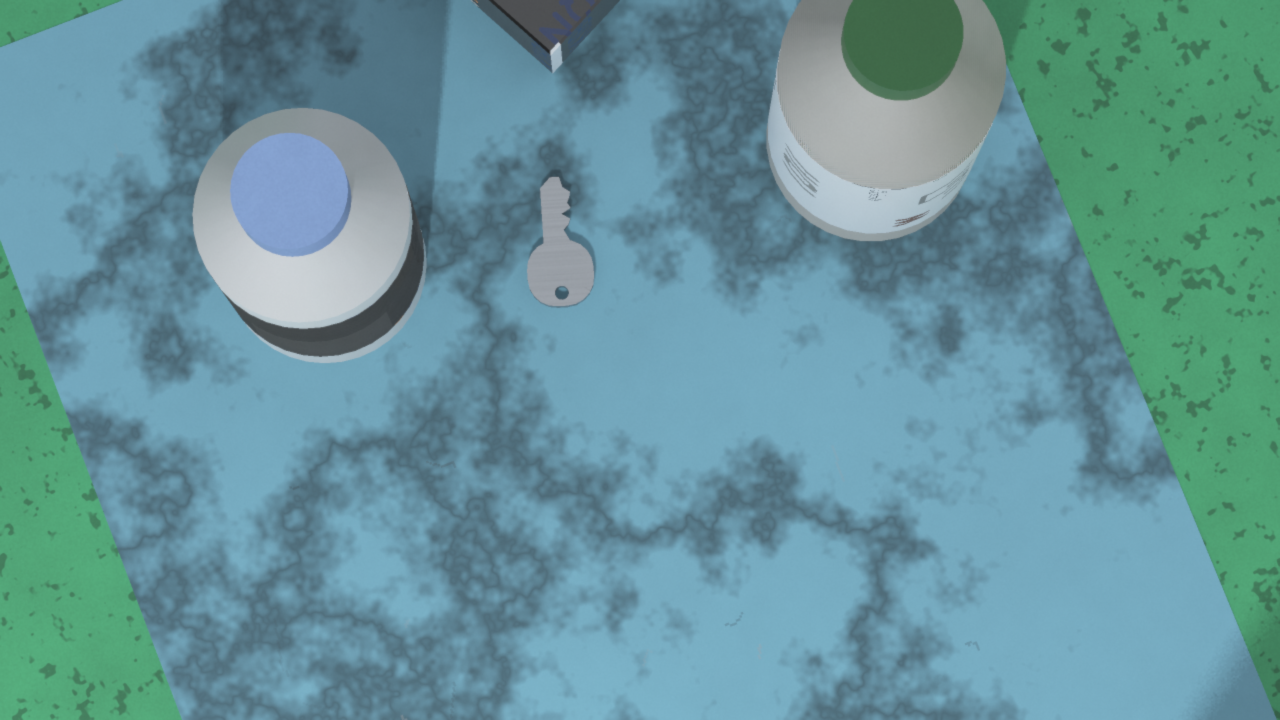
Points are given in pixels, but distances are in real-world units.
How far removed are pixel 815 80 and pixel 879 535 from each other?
0.528 feet

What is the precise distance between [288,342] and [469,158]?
8.4 centimetres

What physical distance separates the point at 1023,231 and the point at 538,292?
0.139m

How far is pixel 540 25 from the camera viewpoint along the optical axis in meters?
1.138

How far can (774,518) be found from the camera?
3.768ft

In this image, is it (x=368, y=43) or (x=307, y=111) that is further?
(x=368, y=43)

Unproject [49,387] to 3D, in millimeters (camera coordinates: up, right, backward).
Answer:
(-8, -167, -1153)

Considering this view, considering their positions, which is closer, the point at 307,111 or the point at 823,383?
the point at 307,111

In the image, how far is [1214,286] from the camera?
3.796ft

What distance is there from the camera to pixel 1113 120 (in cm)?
116.3

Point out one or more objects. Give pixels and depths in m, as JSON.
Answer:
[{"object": "key", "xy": [558, 254], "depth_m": 1.154}]

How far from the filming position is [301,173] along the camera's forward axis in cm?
103.6

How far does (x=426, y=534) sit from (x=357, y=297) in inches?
4.13

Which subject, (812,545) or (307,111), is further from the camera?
(812,545)

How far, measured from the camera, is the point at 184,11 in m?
1.167

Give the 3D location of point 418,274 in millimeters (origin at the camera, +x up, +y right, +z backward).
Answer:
(24, -62, -1131)

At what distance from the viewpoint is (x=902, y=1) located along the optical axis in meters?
1.016

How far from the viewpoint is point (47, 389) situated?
1153 millimetres
